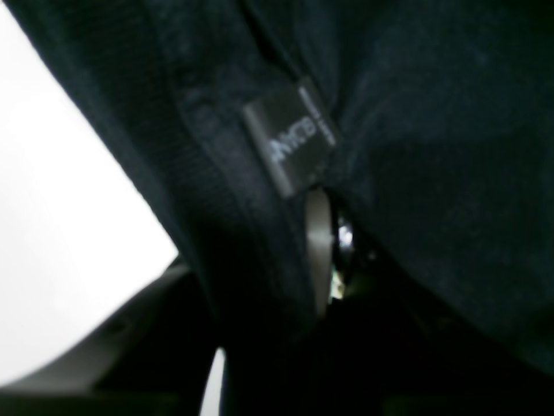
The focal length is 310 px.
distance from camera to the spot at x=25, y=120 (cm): 13.5
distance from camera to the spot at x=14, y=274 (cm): 16.1
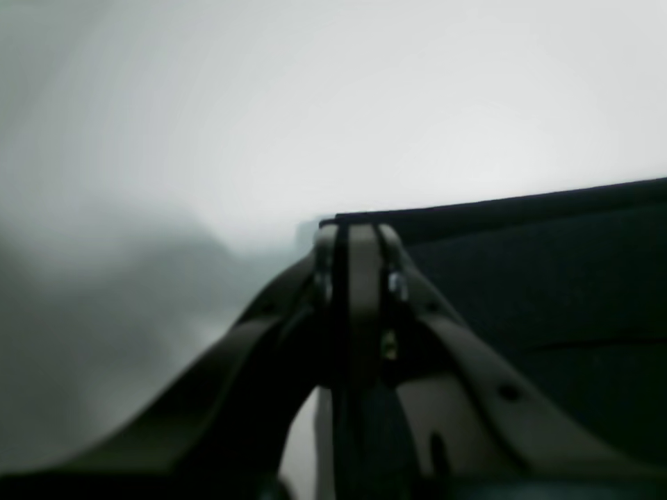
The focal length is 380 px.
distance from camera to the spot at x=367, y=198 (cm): 21.6
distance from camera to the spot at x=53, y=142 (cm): 26.2
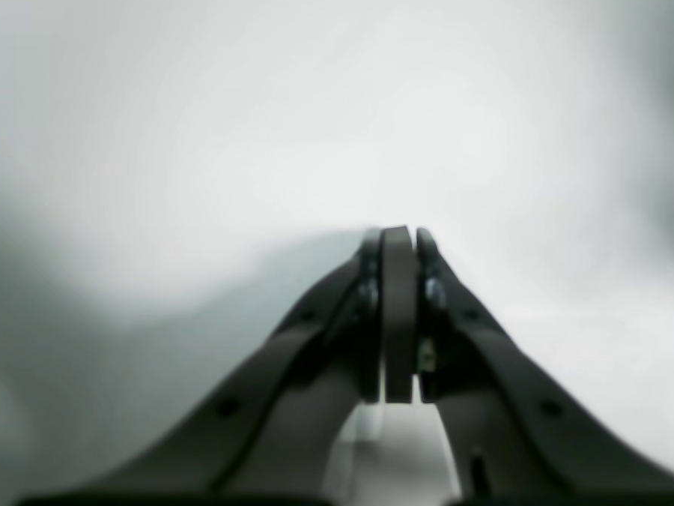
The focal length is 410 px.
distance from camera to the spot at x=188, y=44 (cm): 14.2
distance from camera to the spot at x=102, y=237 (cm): 14.9
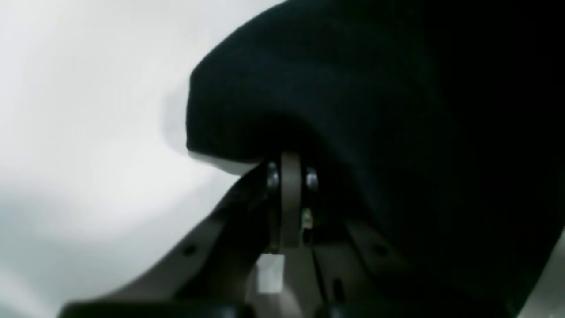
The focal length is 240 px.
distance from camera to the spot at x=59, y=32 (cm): 10.8
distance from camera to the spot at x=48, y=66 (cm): 10.8
